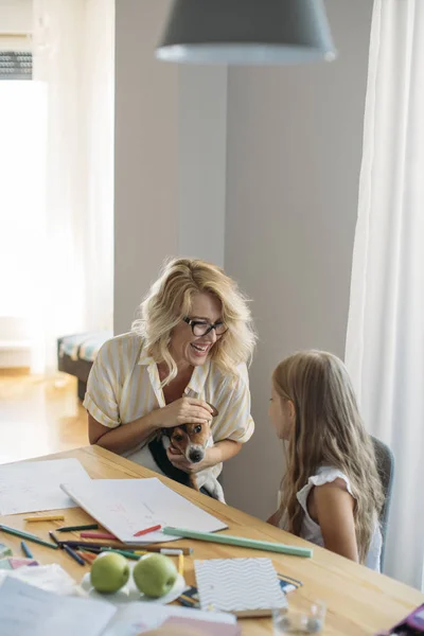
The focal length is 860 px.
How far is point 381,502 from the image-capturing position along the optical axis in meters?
2.03

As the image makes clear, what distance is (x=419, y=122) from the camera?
2.44 metres

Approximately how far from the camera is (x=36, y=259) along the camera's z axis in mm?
6348

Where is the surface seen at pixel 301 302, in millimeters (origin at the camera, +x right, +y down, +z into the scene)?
(320, -55, 3064)

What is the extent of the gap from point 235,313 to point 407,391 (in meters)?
0.58

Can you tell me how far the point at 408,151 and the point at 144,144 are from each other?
109cm

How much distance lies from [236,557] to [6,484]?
2.16 feet

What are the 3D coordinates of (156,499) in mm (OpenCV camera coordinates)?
(-130, 424, 1998)

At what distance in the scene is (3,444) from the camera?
472 cm

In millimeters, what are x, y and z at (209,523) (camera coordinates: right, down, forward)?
(-6, 449, 1874)

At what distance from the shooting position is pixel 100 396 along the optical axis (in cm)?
249

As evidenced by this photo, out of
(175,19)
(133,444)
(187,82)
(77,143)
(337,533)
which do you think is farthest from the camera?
(77,143)

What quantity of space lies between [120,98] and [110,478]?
1.67 meters

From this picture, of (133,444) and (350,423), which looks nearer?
(350,423)

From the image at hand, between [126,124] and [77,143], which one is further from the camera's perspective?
[77,143]

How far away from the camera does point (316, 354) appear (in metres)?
2.03

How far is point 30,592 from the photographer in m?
1.46

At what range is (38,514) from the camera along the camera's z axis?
1.93m

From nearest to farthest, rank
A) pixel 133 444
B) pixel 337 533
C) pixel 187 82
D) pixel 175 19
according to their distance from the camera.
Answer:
1. pixel 175 19
2. pixel 337 533
3. pixel 133 444
4. pixel 187 82

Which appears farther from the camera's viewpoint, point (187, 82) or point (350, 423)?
point (187, 82)

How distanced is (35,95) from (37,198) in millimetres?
743

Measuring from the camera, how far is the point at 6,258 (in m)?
6.41

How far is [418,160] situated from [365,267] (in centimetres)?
36
